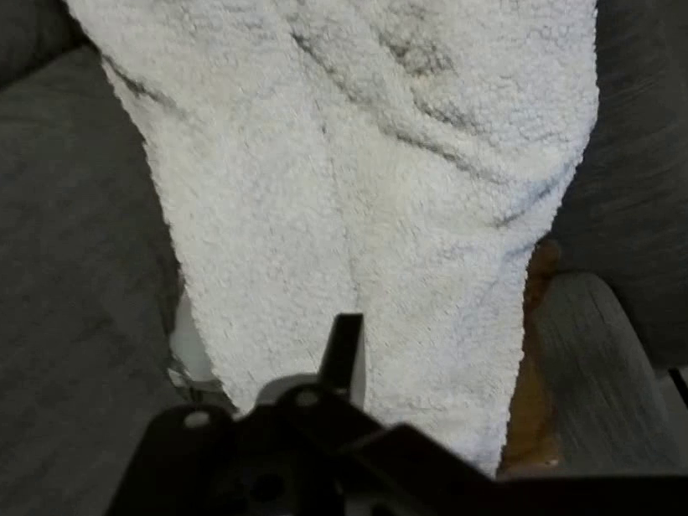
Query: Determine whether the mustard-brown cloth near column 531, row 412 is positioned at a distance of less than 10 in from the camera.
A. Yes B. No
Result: B.
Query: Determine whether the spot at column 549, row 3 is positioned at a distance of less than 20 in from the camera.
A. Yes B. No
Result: B.
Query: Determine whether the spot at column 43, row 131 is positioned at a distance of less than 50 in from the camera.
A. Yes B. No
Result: A.
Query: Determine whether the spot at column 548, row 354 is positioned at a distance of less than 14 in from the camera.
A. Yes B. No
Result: B.
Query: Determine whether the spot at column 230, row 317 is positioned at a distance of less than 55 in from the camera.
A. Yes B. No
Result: A.
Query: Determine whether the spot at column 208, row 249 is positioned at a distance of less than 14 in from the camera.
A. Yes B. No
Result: B.
